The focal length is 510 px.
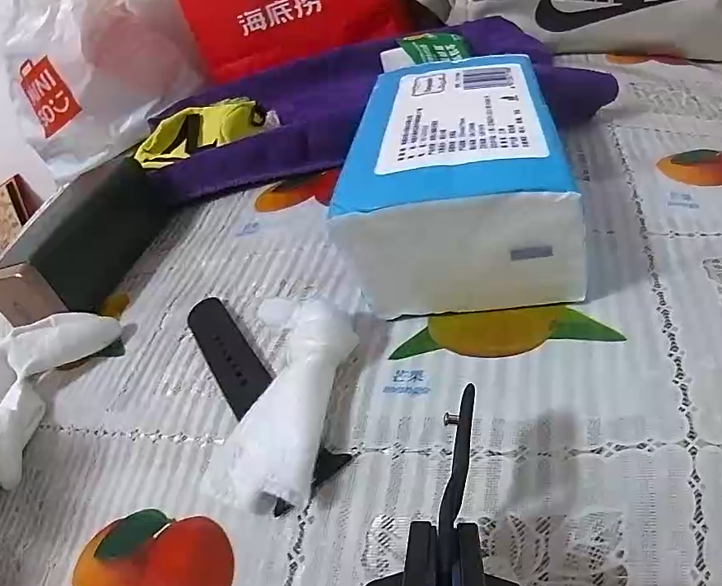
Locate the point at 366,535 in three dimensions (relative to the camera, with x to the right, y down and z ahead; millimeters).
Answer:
(0, 73, 142)

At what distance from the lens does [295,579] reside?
0.453 feet

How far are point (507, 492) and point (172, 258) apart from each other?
0.263 metres

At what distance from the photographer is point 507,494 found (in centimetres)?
13.7

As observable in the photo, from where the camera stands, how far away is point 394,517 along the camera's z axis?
14.4 cm

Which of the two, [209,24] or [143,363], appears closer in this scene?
[143,363]

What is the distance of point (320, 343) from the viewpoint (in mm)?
187

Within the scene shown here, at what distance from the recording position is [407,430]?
166 millimetres

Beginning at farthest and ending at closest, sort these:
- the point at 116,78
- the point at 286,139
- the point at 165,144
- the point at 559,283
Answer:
the point at 116,78, the point at 165,144, the point at 286,139, the point at 559,283

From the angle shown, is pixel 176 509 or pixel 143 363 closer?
pixel 176 509

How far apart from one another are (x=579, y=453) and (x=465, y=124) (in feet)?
0.449

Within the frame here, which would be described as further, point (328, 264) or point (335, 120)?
point (335, 120)

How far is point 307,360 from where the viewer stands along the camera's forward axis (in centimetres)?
18.4

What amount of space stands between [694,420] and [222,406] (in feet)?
0.588

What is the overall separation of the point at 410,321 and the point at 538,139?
0.089m

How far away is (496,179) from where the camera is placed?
16.6cm

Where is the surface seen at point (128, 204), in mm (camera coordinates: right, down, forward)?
(-162, -68, 324)

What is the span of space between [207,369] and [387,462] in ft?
0.341

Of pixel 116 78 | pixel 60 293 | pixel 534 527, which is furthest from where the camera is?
pixel 116 78

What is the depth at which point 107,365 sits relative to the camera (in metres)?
0.257

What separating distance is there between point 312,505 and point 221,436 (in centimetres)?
5.4

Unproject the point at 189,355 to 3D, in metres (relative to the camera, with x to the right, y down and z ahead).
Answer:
(-0.083, 0.027, 0.235)

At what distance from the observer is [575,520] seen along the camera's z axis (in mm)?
124
